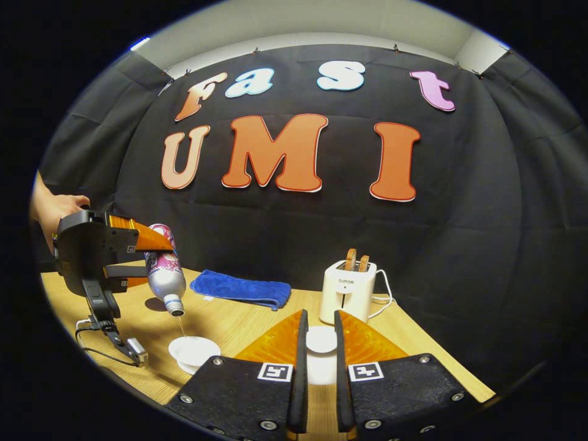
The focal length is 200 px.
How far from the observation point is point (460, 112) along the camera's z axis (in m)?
0.410

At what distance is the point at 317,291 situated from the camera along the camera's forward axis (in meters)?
0.652

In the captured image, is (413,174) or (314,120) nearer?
(413,174)

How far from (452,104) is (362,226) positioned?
662 millimetres

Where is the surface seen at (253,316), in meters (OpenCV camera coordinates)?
(-0.118, 0.290, 0.464)

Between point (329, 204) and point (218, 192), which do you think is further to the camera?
point (218, 192)

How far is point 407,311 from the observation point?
1.769 feet

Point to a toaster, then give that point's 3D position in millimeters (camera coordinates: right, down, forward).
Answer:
(348, 293), at (117, 182, 390)

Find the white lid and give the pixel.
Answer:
(321, 339)

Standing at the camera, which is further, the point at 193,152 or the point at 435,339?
the point at 193,152

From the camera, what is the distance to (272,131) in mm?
631

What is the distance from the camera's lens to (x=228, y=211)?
697mm

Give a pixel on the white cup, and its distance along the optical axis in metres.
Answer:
(193, 350), 0.255 metres

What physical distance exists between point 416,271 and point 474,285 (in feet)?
0.719

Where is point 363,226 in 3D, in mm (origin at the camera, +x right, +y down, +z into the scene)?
(215, 22, 581)

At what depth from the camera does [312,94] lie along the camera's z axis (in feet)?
1.921

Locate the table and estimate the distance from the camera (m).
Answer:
(231, 324), 0.405 m

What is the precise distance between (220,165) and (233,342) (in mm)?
656

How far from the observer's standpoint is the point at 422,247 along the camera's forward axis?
0.519 metres

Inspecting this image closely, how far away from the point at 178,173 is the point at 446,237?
1078 mm

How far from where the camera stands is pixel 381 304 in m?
0.521
